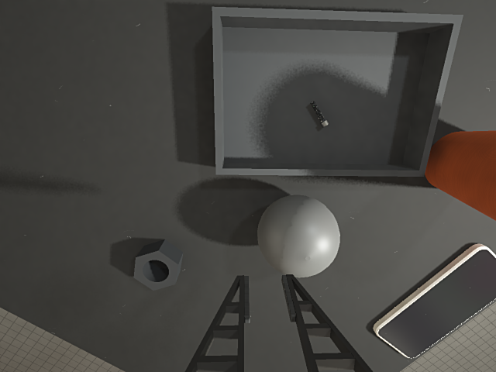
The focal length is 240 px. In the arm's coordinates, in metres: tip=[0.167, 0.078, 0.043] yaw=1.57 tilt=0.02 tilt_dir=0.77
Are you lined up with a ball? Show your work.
Ball: pixel (298, 235)
Going straight down, the gripper lands at: (254, 207)
Offset right in the image ~ 0.027 m
Offset up in the image ~ 0.004 m
Image right, in the arm's axes = (cos(yaw), sin(yaw)) = (cos(1.57), sin(1.57)) = (0.001, 1.000)
Image up, in the arm's axes = (-sin(yaw), cos(yaw)) = (-1.000, 0.001)
Move = offset right * image right + offset up * image up = 0.027 * (0.001, 1.000) + 0.004 * (-1.000, 0.001) = (-0.004, 0.027) m
Target = tip + move = (0.167, 0.078) + (-0.004, 0.027) = (0.163, 0.105) m
Distance to move = sqrt((-0.004)**2 + 0.027**2) = 0.027 m
Lined up (within 0.02 m)? 0.027 >= 0.02, so no
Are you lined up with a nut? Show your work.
Nut: pixel (153, 272)
Going straight down, the gripper lands at: (254, 207)
Offset right in the image ~ -0.101 m
Offset up in the image ~ -0.062 m
Image right, in the arm's axes = (cos(yaw), sin(yaw)) = (cos(1.57), sin(1.57)) = (0.001, 1.000)
Image up, in the arm's axes = (-sin(yaw), cos(yaw)) = (-1.000, 0.001)
Move = offset right * image right + offset up * image up = -0.101 * (0.001, 1.000) + (-0.062) * (-1.000, 0.001) = (0.062, -0.101) m
Target = tip + move = (0.167, 0.078) + (0.062, -0.101) = (0.229, -0.023) m
Distance to move = sqrt(0.062**2 + (-0.101)**2) = 0.119 m
Lined up (within 0.02 m)? 0.119 >= 0.02, so no
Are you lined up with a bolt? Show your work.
Bolt: pixel (319, 115)
Going straight down, the gripper lands at: (254, 207)
Offset right in the image ~ 0.053 m
Offset up in the image ~ 0.084 m
Image right, in the arm's axes = (cos(yaw), sin(yaw)) = (cos(1.57), sin(1.57)) = (0.001, 1.000)
Image up, in the arm's axes = (-sin(yaw), cos(yaw)) = (-1.000, 0.001)
Move = offset right * image right + offset up * image up = 0.053 * (0.001, 1.000) + 0.084 * (-1.000, 0.001) = (-0.084, 0.053) m
Target = tip + move = (0.167, 0.078) + (-0.084, 0.053) = (0.083, 0.131) m
Distance to move = sqrt((-0.084)**2 + 0.053**2) = 0.099 m
Lined up (within 0.02 m)? 0.099 >= 0.02, so no
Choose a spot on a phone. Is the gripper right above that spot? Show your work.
Phone: pixel (441, 303)
Going straight down, the gripper lands at: (254, 207)
Offset right in the image ~ 0.199 m
Offset up in the image ~ -0.113 m
Image right, in the arm's axes = (cos(yaw), sin(yaw)) = (cos(1.57), sin(1.57)) = (0.001, 1.000)
Image up, in the arm's axes = (-sin(yaw), cos(yaw)) = (-1.000, 0.001)
Move = offset right * image right + offset up * image up = 0.199 * (0.001, 1.000) + (-0.113) * (-1.000, 0.001) = (0.113, 0.199) m
Target = tip + move = (0.167, 0.078) + (0.113, 0.199) = (0.280, 0.277) m
Distance to move = sqrt(0.113**2 + 0.199**2) = 0.229 m
Lined up (within 0.02 m)? 0.229 >= 0.02, so no
